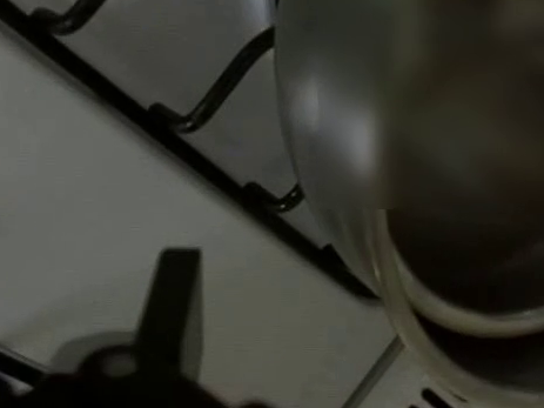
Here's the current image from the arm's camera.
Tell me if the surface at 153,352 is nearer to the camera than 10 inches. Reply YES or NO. YES
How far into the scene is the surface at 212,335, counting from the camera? 15.0 inches
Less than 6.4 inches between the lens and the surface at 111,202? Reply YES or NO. NO
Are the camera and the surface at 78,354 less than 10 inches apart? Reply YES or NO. NO
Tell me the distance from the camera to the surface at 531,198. 12.2 inches
